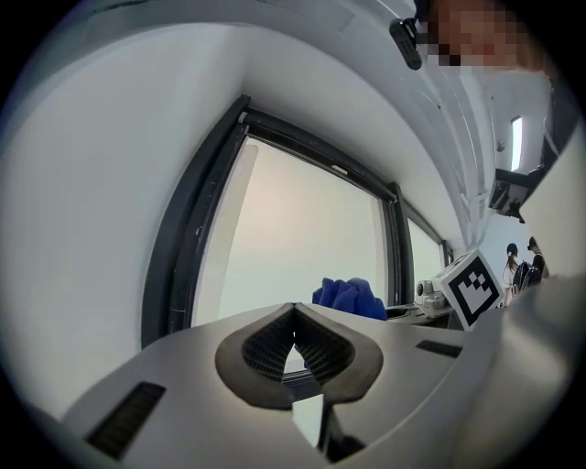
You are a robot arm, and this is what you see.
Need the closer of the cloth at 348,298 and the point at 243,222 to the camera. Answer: the cloth at 348,298
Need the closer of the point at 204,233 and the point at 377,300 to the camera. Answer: the point at 377,300
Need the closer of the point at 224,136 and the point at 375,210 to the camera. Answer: the point at 224,136
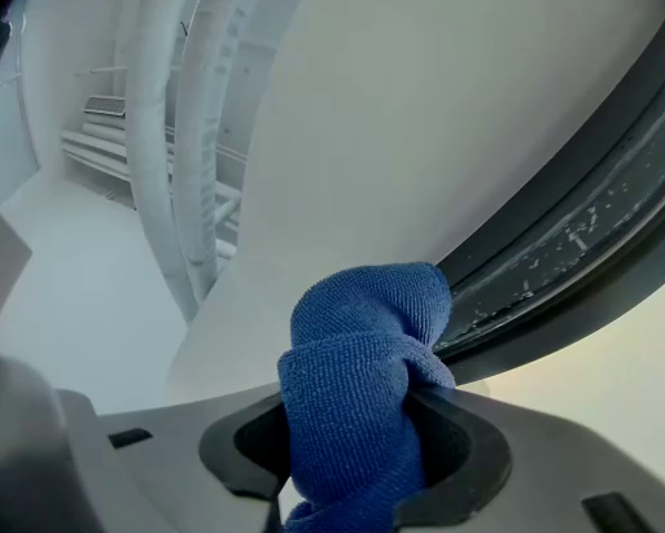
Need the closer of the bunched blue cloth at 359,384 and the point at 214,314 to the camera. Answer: the bunched blue cloth at 359,384
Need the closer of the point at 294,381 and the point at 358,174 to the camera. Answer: the point at 294,381
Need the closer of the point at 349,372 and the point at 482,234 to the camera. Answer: the point at 349,372
